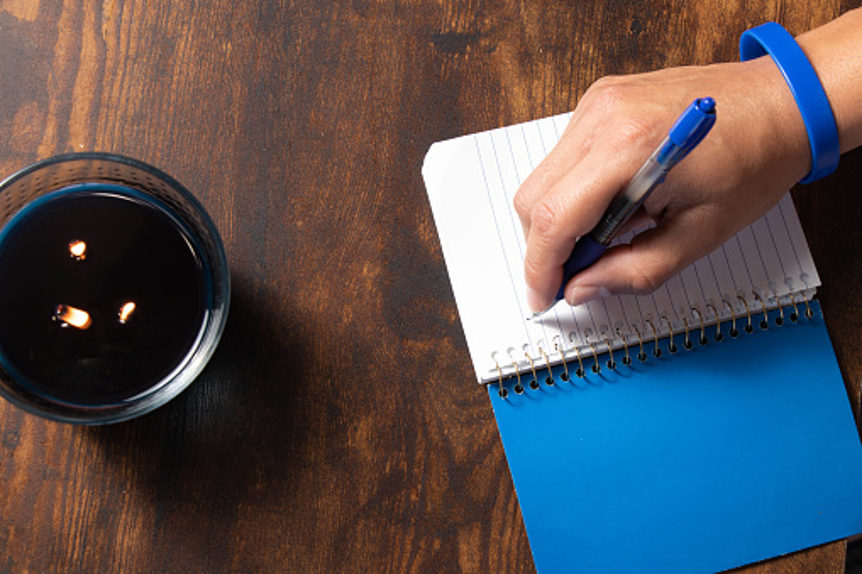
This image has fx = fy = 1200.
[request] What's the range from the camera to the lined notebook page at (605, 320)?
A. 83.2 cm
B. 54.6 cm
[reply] B.
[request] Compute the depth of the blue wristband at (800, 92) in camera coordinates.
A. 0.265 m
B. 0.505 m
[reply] B.
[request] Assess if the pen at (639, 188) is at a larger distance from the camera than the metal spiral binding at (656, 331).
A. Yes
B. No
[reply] B.
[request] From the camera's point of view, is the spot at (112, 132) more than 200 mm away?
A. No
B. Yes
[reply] B.
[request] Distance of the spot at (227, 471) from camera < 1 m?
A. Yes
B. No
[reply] A.
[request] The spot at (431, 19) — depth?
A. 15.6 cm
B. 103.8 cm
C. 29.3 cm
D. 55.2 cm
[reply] D.
